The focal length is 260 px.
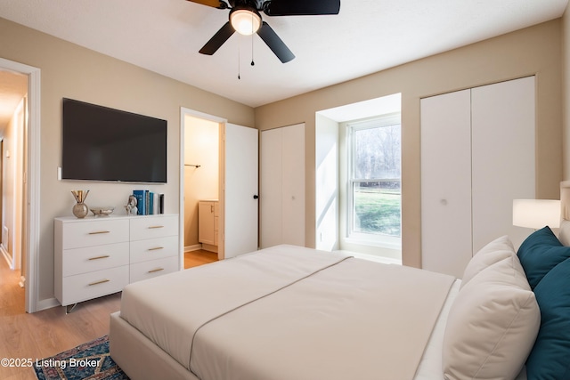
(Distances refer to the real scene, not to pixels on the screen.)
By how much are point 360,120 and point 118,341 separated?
4.06m

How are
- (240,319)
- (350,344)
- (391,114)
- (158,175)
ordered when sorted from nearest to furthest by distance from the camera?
1. (350,344)
2. (240,319)
3. (158,175)
4. (391,114)

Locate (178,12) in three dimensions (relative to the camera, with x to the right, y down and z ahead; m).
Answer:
(-0.88, -1.48, 2.19)

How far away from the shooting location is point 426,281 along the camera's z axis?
5.09ft

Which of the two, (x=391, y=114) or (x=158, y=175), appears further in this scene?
(x=391, y=114)

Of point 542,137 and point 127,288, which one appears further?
point 542,137

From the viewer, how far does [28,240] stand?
2369mm

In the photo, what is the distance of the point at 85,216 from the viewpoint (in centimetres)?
261

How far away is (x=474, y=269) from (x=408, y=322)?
45cm

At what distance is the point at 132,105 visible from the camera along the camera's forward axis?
308cm

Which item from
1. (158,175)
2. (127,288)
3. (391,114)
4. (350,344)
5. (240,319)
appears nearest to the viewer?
(350,344)

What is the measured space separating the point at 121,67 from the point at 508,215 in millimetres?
4351

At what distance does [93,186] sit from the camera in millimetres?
2783

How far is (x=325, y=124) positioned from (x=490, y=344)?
146 inches

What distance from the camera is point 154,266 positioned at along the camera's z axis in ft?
9.47

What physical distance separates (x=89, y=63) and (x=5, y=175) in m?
3.45

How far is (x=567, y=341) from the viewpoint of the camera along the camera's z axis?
0.64 metres

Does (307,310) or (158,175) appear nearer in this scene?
(307,310)

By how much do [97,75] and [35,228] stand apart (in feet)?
5.39

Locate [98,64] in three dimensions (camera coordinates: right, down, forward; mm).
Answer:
(-1984, -1336, 2809)

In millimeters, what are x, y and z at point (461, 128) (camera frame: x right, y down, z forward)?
(1859, -646, 2777)

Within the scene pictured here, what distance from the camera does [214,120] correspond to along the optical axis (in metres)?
4.02

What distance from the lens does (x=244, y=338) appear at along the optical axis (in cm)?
97
